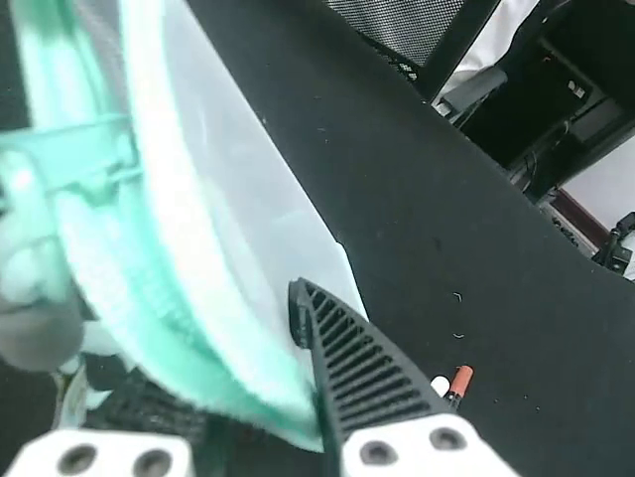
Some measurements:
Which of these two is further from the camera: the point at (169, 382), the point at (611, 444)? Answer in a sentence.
Checking the point at (169, 382) against the point at (611, 444), the farther from the camera turns out to be the point at (611, 444).

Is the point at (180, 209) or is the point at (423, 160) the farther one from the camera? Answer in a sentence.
When the point at (180, 209) and the point at (423, 160) are compared by camera distance, the farther is the point at (423, 160).

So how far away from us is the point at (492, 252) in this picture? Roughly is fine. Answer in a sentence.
From where the picture was taken, the point at (492, 252) is about 40 cm away.

